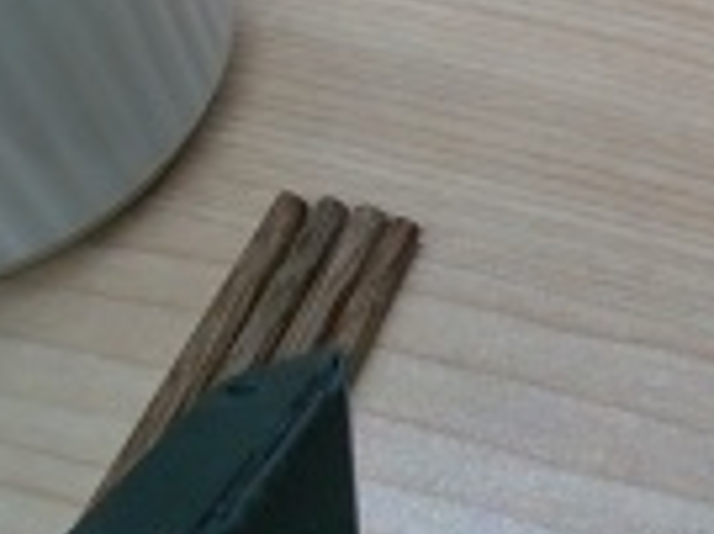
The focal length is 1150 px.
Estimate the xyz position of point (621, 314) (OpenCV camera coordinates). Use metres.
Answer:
(0.034, 0.006, 0.145)

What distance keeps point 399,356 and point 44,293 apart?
49 millimetres

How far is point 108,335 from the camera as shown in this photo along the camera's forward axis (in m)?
0.158

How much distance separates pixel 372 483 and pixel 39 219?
54mm

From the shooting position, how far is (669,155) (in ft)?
0.518

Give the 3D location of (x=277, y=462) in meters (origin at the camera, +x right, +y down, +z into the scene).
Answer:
(-0.005, 0.013, 0.079)

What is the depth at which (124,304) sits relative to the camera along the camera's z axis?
161mm

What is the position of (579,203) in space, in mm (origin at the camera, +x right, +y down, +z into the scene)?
(30, -9, 156)

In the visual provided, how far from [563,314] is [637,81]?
1.65 inches

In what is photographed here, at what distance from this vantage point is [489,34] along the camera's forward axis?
0.583 feet

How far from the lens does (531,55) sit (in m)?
0.174

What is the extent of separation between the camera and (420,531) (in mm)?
133

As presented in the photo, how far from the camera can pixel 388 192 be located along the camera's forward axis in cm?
16.3

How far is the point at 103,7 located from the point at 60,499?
0.190 feet

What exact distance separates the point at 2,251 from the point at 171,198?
0.023 meters

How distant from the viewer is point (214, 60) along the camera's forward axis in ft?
0.563

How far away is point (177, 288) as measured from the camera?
16.1 cm

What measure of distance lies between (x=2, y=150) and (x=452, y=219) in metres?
0.054
